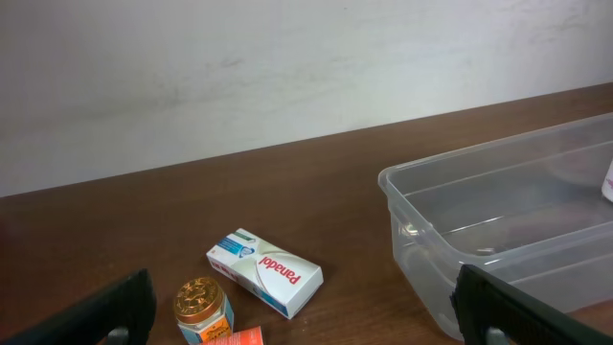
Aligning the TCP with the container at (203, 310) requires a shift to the left.
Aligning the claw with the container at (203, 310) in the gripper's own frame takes 0.080 m left and 0.127 m down.
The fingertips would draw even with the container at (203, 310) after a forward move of 0.097 m.
